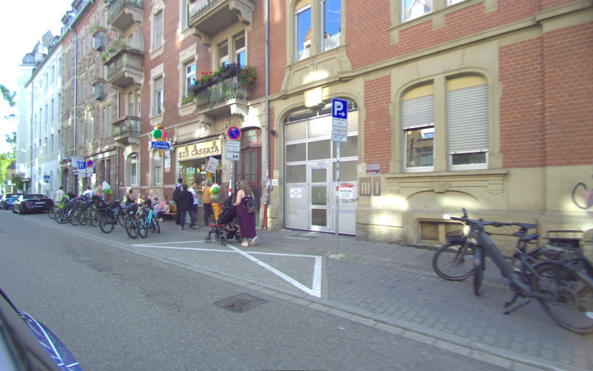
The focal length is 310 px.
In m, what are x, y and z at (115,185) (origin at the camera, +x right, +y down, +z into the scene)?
(-11.31, 0.06, 19.75)

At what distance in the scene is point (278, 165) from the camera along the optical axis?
33.8 ft

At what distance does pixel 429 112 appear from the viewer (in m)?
7.27

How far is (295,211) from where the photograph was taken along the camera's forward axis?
1006 cm

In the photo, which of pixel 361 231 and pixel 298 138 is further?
pixel 298 138

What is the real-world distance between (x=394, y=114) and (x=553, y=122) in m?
3.07

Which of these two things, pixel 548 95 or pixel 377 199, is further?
pixel 377 199

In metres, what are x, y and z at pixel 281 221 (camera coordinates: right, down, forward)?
(-0.34, 1.21, 10.30)

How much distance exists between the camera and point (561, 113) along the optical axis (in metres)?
5.45

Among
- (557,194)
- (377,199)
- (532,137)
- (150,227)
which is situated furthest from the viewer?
(150,227)

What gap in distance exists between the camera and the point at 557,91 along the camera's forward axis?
5.51m

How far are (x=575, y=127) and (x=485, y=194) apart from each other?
179 centimetres

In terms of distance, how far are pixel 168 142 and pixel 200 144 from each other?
3.06 meters

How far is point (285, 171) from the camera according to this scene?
10395 millimetres

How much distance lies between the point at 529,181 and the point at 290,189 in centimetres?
631

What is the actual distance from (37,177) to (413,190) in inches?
1767

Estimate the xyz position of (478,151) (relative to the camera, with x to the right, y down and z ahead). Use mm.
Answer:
(4067, -691, 6726)

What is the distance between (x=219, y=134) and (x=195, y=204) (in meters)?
2.89

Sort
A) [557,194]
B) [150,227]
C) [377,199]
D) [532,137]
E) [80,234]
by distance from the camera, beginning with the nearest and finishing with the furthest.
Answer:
[557,194] → [532,137] → [377,199] → [150,227] → [80,234]

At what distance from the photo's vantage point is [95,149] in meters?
23.0

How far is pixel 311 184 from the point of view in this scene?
9.58 metres

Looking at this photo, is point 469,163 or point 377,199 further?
point 377,199

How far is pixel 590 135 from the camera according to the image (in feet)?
17.1
